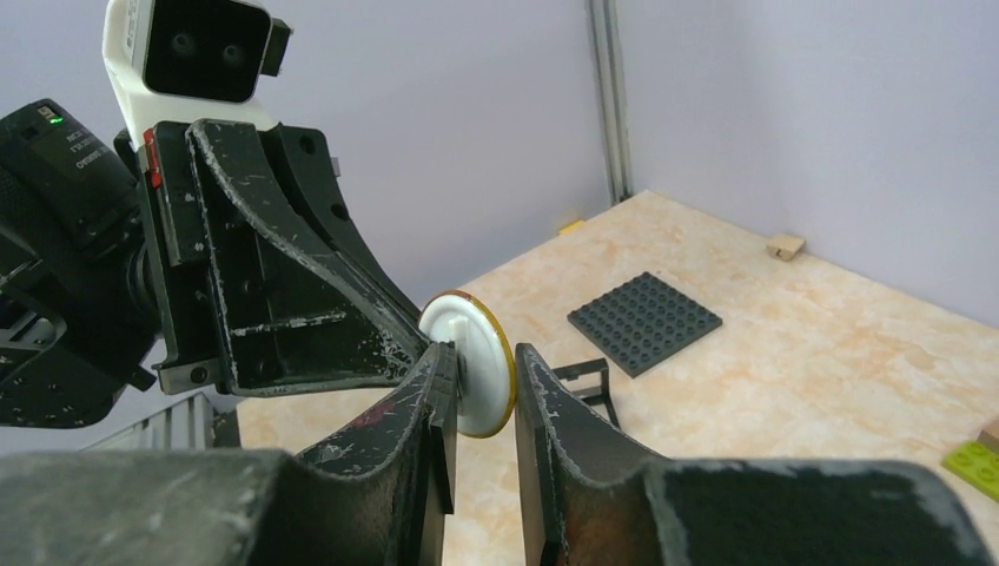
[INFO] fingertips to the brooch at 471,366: 1.0 cm
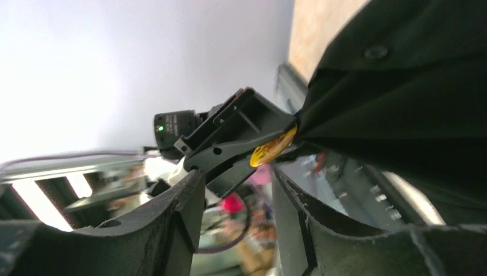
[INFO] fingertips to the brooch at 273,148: 5.1 cm
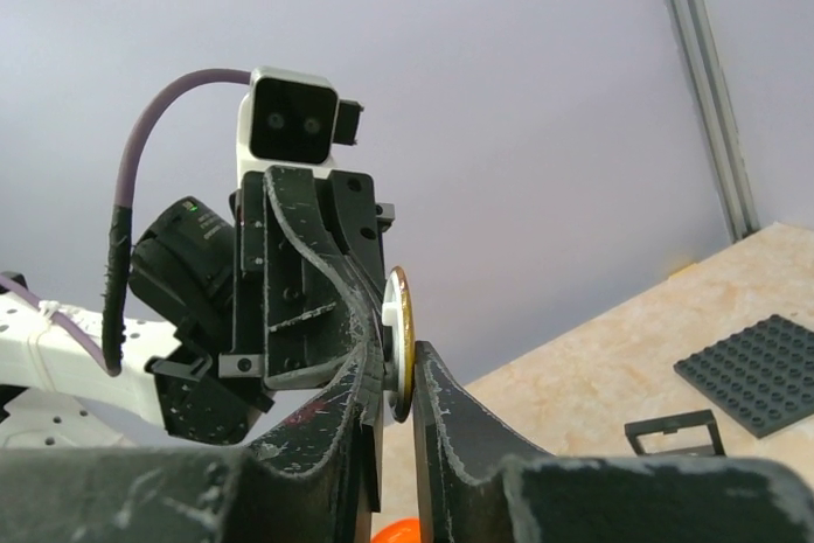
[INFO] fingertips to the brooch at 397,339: 1.3 cm
